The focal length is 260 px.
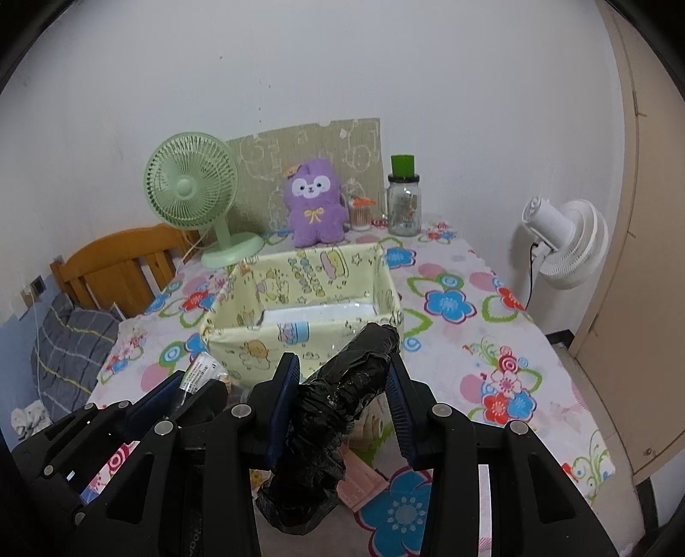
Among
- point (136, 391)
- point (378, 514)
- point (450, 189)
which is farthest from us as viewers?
point (450, 189)

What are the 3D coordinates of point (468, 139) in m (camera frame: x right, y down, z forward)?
(0.353, -0.426, 0.574)

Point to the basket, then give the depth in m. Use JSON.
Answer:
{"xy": [223, 317], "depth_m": 0.271}

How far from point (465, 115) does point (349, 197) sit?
0.41 meters

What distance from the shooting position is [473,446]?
5.8 cm

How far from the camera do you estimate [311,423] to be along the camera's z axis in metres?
0.09

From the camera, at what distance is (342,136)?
1.922 feet

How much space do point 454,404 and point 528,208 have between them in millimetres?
653

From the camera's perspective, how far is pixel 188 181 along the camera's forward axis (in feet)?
1.37

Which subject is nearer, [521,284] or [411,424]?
[411,424]

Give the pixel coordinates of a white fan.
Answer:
[565,240]

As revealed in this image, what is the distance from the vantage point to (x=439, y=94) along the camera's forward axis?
50.9 cm

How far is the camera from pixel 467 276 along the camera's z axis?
0.43m

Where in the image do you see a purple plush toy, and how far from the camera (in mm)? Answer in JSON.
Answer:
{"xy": [317, 202], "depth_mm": 568}

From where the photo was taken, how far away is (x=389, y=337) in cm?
12.0

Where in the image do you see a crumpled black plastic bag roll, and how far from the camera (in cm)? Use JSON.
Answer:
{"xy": [338, 399], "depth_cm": 9.0}

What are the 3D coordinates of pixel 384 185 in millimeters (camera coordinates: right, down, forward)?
(118, -289, 661)

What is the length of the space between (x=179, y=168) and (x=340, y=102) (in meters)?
0.41

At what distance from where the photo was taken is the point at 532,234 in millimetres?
725

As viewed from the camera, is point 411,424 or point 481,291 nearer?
point 411,424

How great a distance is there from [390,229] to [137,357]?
1.940ft

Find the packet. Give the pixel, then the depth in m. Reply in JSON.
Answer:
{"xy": [199, 373], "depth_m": 0.123}
